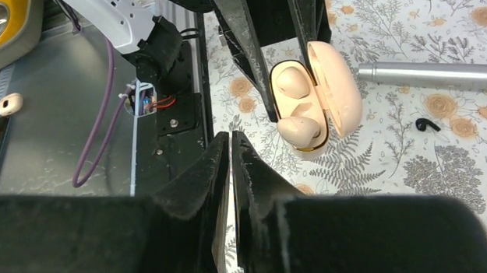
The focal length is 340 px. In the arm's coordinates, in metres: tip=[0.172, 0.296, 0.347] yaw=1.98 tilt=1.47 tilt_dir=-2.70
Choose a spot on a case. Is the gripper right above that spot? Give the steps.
Case: pixel (319, 89)
Spot straight below the gripper: (308, 255)
Gap right in the image ≈ 0.042 m
Gap up in the image ≈ 0.029 m
Image right, in the arm's axes = (cos(yaw), sin(yaw)) = (cos(1.98), sin(1.98)) = (-0.398, 0.917)
Image up, in the arm's axes = (-sin(yaw), cos(yaw)) = (-0.917, -0.398)
Move = gap right · image right + gap up · image up = 0.042 · (-0.398, 0.917) + 0.029 · (-0.917, -0.398) = (-0.043, 0.027) m
Target = tip + move = (0.172, 0.296) + (-0.043, 0.027) = (0.129, 0.323) m
Length of the move = √((-0.043)² + 0.027²) = 0.051 m
Lined up (within 0.02 m)? 0.051 ≥ 0.02, so no
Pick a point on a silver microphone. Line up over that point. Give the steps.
Silver microphone: pixel (456, 76)
Spot straight below the gripper: (308, 255)
Gap right in the image ≈ 0.229 m
Gap up in the image ≈ 0.208 m
Image right, in the arm's axes = (cos(yaw), sin(yaw)) = (cos(1.98), sin(1.98)) = (-0.398, 0.917)
Image up, in the arm's axes = (-sin(yaw), cos(yaw)) = (-0.917, -0.398)
Move = gap right · image right + gap up · image up = 0.229 · (-0.398, 0.917) + 0.208 · (-0.917, -0.398) = (-0.282, 0.127) m
Target = tip + move = (0.172, 0.296) + (-0.282, 0.127) = (-0.110, 0.423) m
Length of the move = √((-0.282)² + 0.127²) = 0.309 m
Already lined up (within 0.02 m)? 0.309 ≥ 0.02, so no
